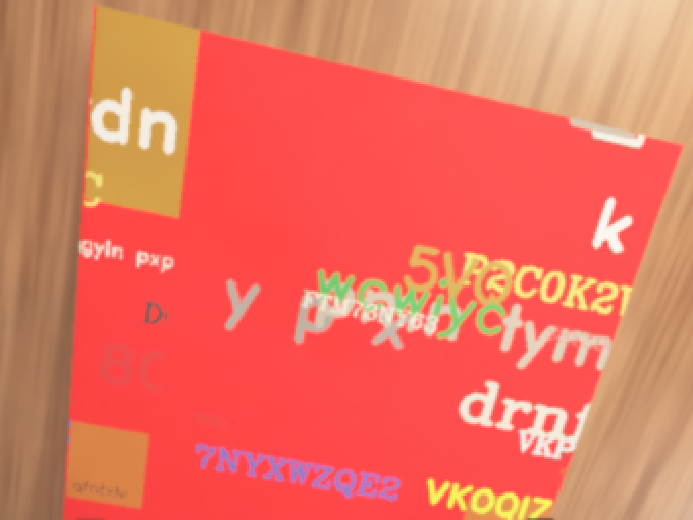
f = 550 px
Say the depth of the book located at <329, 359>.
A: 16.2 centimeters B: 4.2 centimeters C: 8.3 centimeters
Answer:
A
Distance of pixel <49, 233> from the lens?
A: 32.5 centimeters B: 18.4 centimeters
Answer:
B
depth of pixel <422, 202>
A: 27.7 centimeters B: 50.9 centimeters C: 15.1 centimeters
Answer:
C
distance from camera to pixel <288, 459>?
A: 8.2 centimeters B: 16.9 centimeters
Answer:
B
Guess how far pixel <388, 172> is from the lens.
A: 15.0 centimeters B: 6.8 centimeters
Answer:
A
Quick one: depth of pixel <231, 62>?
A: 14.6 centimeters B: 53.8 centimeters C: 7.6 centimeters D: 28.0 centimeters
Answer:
A
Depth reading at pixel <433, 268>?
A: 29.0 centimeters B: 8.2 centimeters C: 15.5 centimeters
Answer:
C
